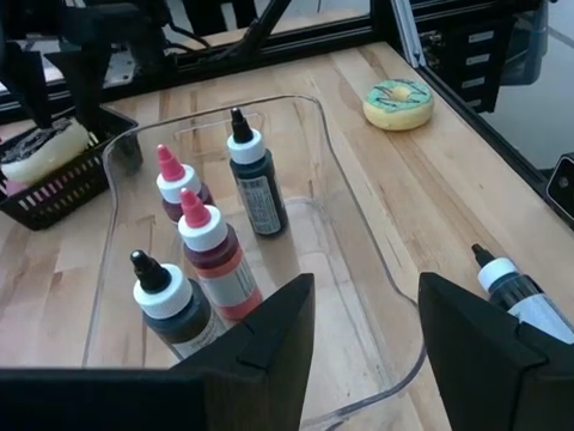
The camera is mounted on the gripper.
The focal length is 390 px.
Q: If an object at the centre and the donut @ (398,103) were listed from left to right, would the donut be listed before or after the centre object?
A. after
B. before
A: A
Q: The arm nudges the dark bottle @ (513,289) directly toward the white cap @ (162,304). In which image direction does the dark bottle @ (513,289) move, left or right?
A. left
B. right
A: A
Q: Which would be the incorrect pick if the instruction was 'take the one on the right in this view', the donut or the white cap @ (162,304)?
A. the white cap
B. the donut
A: A
